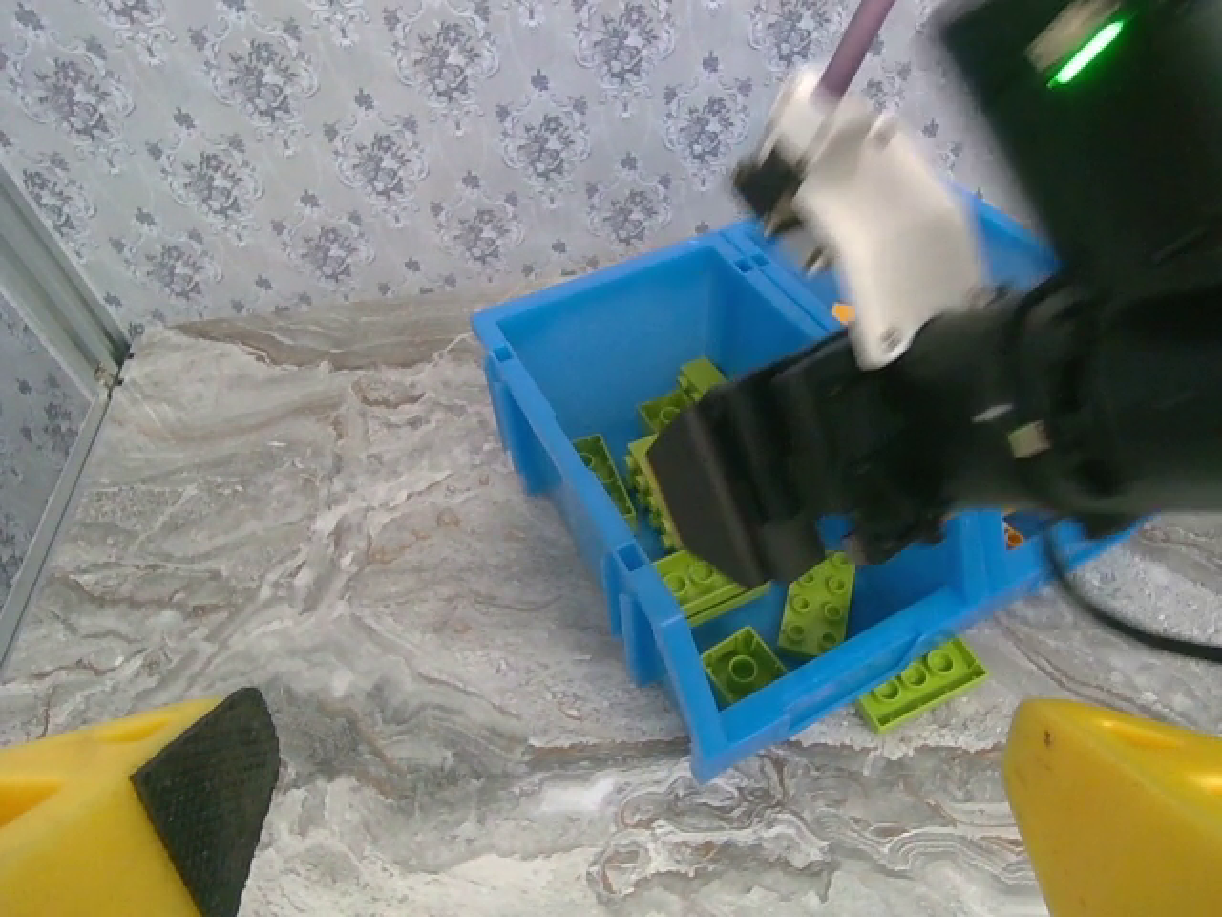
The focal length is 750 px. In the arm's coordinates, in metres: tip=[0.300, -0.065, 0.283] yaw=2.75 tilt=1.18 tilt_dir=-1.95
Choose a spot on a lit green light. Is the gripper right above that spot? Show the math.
Lit green light: pixel (1089, 52)
Spot straight below the gripper: below the image
Gap right in the image ≈ 0.074 m
Gap up in the image ≈ 0.090 m
Image right, in the arm's axes = (cos(yaw), sin(yaw)) = (cos(2.75), sin(2.75)) = (-0.924, 0.382)
Image up, in the arm's axes = (-sin(yaw), cos(yaw)) = (-0.382, -0.924)
Move = gap right * image right + gap up * image up = 0.074 * (-0.924, 0.382) + 0.090 * (-0.382, -0.924) = (-0.103, -0.055) m
Goal = tip + move = (0.300, -0.065) + (-0.103, -0.055) = (0.197, -0.120) m
Length of the move = sqrt((-0.103)^2 + (-0.055)^2) = 0.117 m
Lined up (within 0.02 m)? 0.117 >= 0.02, so no
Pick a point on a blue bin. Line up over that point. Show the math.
Blue bin: pixel (652, 356)
Spot straight below the gripper: below the image
Gap right in the image ≈ 0.007 m
Gap up in the image ≈ 0.318 m
Image right, in the arm's axes = (cos(yaw), sin(yaw)) = (cos(2.75), sin(2.75)) = (-0.924, 0.382)
Image up, in the arm's axes = (-sin(yaw), cos(yaw)) = (-0.382, -0.924)
Move = gap right * image right + gap up * image up = 0.007 * (-0.924, 0.382) + 0.318 * (-0.382, -0.924) = (-0.128, -0.291) m
Goal = tip + move = (0.300, -0.065) + (-0.128, -0.291) = (0.172, -0.356) m
Length of the move = sqrt((-0.128)^2 + (-0.291)^2) = 0.318 m
Lined up before moving (within 0.02 m)? 0.318 >= 0.02, so no
